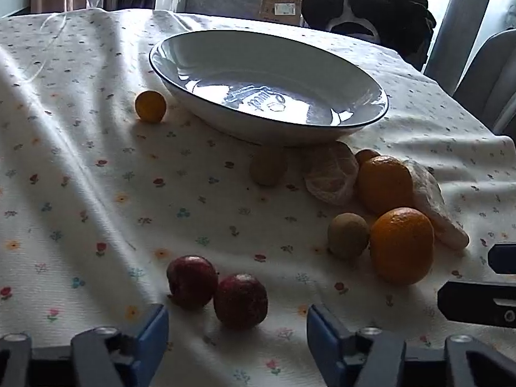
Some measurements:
Tell me if the dark red fruit at [193, 278] would slide into a 5 centimeters opening without touching the sides. -> Yes.
Which sits in front relative to the camera, the small orange fruit at [403, 236] or the white bowl? -> The small orange fruit.
